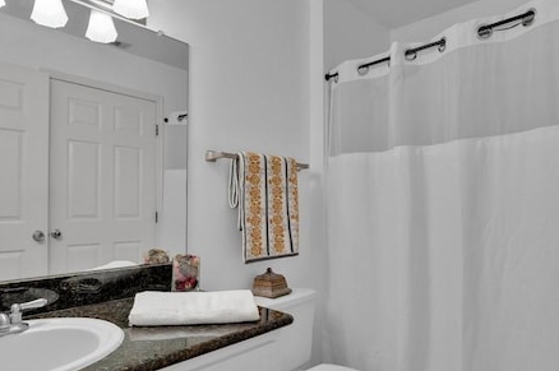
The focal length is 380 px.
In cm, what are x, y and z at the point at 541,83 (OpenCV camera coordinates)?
(104, -40, 164)

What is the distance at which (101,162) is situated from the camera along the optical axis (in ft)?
4.44

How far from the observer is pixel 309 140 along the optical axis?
7.68 feet

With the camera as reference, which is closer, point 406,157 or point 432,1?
point 406,157

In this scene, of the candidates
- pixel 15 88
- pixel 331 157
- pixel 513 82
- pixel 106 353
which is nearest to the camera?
pixel 106 353

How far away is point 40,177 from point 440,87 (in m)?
1.76

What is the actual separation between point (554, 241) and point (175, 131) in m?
1.56

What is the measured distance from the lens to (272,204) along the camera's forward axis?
1.84 meters

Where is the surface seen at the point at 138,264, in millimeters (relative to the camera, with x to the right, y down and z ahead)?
(-545, 305, 1421)

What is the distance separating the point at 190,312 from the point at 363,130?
4.75ft

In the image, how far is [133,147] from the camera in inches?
56.9

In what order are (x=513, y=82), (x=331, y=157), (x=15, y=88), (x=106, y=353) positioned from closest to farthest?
1. (x=106, y=353)
2. (x=15, y=88)
3. (x=513, y=82)
4. (x=331, y=157)

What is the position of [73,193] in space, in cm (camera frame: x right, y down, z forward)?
(-72, 3, 127)

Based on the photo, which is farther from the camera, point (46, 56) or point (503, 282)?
point (503, 282)

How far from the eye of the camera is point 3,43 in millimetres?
1136

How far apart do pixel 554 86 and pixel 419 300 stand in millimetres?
1065

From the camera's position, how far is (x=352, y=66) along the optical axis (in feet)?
7.13

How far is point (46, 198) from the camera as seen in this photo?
3.95 feet

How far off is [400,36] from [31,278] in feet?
8.80

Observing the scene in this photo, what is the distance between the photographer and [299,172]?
88.3 inches

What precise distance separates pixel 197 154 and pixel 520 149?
1349mm

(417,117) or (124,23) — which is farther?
(417,117)

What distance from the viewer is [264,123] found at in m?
2.03
